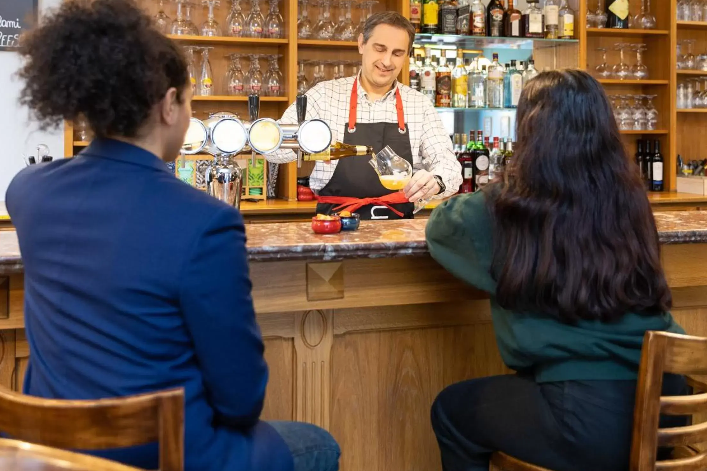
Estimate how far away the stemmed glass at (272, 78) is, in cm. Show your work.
Endpoints: (272, 55), (272, 96)
Physical span ≈ 22.1 cm
Span in the image = 96 − 55 = 41 px
Focal length ≈ 810 px
Distance = focal length × physical span / span in the image = 810 × 22.1 / 41 = 436.6 cm
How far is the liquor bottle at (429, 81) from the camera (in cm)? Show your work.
Endpoints: (429, 57), (429, 99)
Physical span ≈ 23.3 cm
Span in the image = 99 − 57 = 42 px
Distance = focal length × physical span / span in the image = 810 × 23.3 / 42 = 449.4 cm
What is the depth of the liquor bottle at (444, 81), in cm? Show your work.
Endpoints: (443, 63), (443, 107)
Physical span ≈ 24.6 cm
Span in the image = 107 − 63 = 44 px
Distance = focal length × physical span / span in the image = 810 × 24.6 / 44 = 452.9 cm
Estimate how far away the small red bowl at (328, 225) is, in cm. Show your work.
Endpoints: (311, 223), (341, 225)
Physical span ≈ 7.7 cm
Span in the image = √((341 − 311)² + (225 − 223)²) = 30 px
Distance = focal length × physical span / span in the image = 810 × 7.7 / 30 = 207.9 cm
